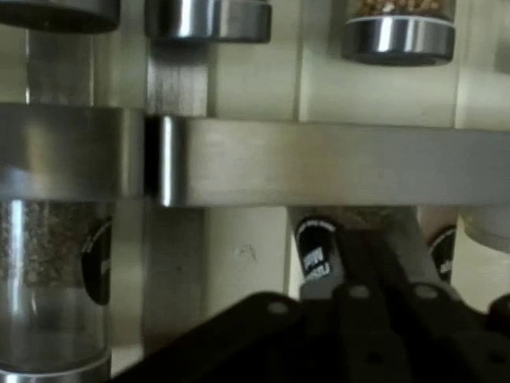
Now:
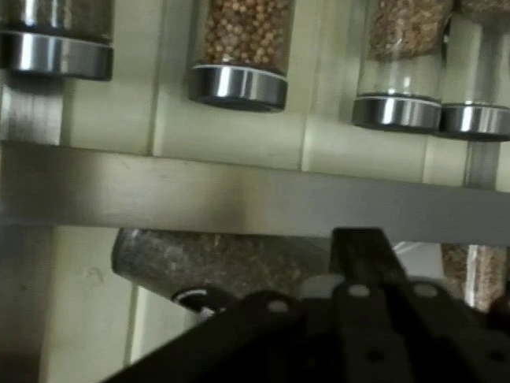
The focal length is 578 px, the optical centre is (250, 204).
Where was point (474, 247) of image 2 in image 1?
out of view
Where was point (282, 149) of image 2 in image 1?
[433, 106]
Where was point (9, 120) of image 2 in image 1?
[156, 92]
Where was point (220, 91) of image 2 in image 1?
[381, 46]
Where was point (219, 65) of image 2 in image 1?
[379, 16]
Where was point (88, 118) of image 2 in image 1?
[233, 85]
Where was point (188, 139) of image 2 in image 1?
[334, 102]
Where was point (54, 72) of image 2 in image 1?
[213, 37]
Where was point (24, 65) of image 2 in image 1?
[183, 31]
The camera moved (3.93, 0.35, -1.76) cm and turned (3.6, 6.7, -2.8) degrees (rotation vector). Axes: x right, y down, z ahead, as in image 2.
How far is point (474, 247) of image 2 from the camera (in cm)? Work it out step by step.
In image 1: out of view, so can't triangulate
Depth ≈ 28.3 cm
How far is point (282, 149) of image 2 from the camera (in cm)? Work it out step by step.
In image 1: (433, 106)
Lens distortion: small
With the camera's turn undone = (433, 106) rotated by (-3.6, -6.7, 2.8) degrees = (363, 152)
Parallax in x = 363 − 282 = 81 px
Pixels from centre = 363 − 250 = 113 px
Depth = (focal length × move right − pixels from centre × move ahead) / parallax = (578 × 3.93 − 113 × (-1.76)) / 81 = (2271.54 − (-198.88)) / 81 = 2470.42 / 81 = 30.5 cm
